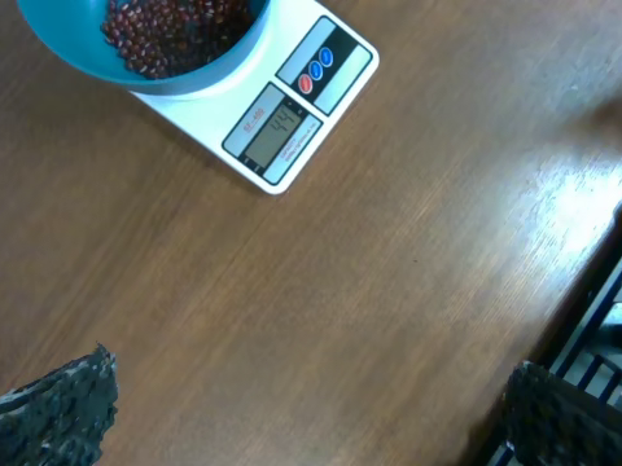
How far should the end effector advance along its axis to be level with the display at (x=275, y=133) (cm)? 27.4
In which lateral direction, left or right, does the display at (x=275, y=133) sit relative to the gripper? left
